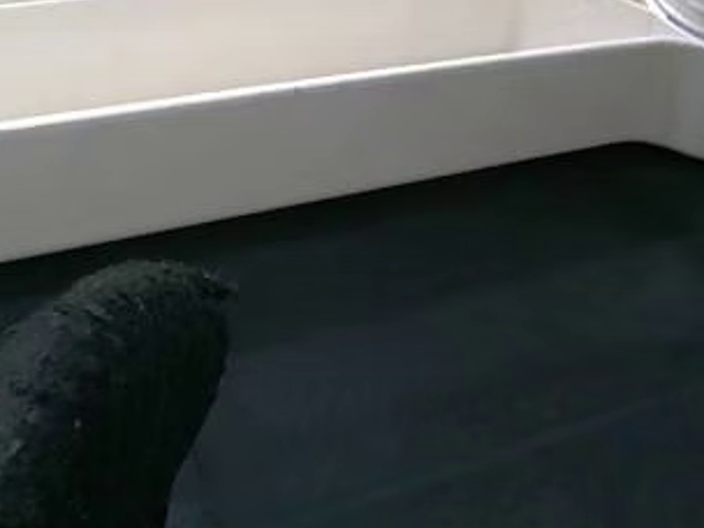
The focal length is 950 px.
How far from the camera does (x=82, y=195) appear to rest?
195mm

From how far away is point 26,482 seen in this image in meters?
0.06

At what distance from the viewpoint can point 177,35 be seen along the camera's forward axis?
0.750ft

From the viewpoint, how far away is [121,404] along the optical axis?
0.254ft

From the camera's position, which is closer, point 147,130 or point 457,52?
point 147,130

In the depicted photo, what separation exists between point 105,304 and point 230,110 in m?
0.12

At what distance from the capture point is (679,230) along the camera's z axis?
22.9 centimetres

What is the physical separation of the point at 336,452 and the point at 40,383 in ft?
0.36

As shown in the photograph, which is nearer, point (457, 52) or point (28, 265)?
point (28, 265)

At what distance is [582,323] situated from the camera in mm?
203

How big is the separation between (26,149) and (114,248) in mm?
32

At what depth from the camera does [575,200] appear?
23.5 cm

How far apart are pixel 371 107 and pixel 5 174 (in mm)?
76

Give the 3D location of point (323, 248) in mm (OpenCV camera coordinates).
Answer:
(-6, -3, 214)

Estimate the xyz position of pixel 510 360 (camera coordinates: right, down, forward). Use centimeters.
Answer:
(3.3, 2.0, 19.4)

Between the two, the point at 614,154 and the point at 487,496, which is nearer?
the point at 487,496

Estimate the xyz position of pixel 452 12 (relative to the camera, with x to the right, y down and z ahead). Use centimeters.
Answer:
(2.8, -6.9, 25.6)

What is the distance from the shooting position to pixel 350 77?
0.660ft

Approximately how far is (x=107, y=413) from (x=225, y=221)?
0.14 meters

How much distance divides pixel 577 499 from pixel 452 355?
0.128ft

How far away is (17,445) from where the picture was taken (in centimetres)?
6.5
